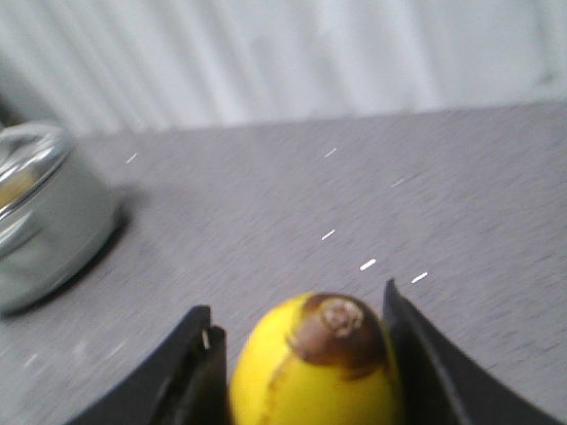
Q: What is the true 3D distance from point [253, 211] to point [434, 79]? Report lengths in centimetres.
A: Straight line: 27.8 centimetres.
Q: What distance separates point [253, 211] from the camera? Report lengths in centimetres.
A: Roughly 65.7 centimetres from the viewpoint.
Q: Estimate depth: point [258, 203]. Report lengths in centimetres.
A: It's about 66.7 centimetres away.
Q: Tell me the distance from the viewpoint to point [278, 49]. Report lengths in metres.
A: Looks like 0.708 metres.
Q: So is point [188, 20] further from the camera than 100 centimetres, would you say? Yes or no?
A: No
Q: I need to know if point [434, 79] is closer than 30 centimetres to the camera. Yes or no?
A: No
